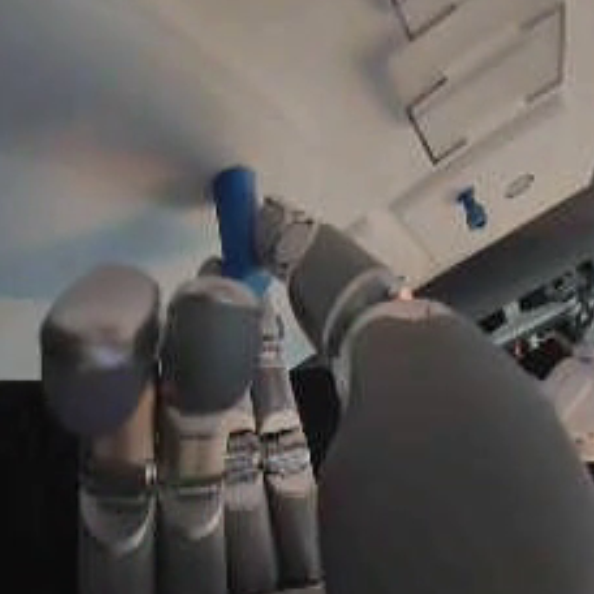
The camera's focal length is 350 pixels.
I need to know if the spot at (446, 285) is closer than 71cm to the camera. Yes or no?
yes
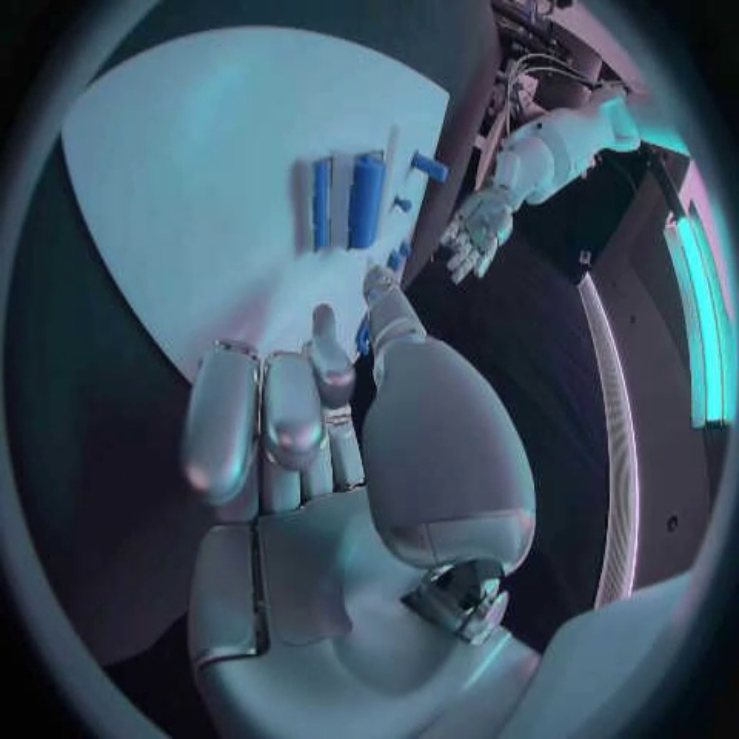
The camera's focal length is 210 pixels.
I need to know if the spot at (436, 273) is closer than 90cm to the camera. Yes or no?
no
